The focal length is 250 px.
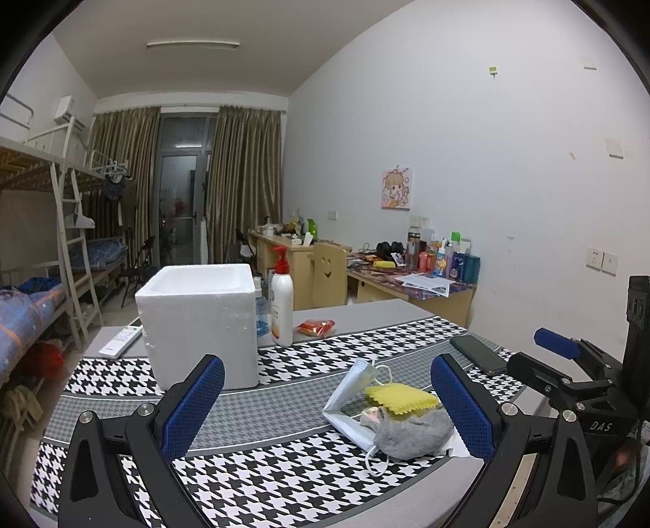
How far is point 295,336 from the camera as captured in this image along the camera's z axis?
0.542 meters

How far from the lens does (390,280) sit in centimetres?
110.9

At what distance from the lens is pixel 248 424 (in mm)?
281

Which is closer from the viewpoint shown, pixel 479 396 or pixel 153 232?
pixel 479 396

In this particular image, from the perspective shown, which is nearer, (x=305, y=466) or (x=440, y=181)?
(x=305, y=466)

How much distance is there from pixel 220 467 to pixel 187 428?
8.58 inches

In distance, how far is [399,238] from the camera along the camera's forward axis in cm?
170.7

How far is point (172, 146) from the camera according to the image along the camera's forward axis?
2.919m

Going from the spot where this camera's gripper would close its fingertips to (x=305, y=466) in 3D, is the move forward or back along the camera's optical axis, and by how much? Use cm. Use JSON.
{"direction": "forward", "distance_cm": 9.6}

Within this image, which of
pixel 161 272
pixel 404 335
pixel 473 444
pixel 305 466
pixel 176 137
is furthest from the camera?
pixel 176 137

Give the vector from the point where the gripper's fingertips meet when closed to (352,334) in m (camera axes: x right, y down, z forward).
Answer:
(0.059, 0.085, 0.444)

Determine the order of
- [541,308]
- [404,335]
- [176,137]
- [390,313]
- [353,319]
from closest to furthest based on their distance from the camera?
[404,335], [353,319], [390,313], [541,308], [176,137]

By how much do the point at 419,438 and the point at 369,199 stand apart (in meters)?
1.958

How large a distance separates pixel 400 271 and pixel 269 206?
305.1 cm

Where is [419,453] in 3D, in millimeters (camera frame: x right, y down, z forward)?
(106, 195, 224)

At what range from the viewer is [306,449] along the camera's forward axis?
254mm

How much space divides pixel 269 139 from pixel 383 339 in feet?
13.029

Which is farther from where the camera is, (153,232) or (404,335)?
(153,232)

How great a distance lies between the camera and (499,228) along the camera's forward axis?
41.17 inches

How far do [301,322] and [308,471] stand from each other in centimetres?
41.5

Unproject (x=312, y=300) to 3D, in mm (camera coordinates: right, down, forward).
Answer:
(-98, 116, 1659)

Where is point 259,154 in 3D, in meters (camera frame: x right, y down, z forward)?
(-1.065, -2.028, 3.500)

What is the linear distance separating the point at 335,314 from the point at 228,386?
386mm

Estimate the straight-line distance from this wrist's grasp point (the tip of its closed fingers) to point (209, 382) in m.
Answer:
0.063

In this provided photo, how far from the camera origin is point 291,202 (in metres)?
3.487

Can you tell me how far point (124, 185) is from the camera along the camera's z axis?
201.2 centimetres

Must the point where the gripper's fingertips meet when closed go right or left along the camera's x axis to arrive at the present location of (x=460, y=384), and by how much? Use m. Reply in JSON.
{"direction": "right", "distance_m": 0.052}
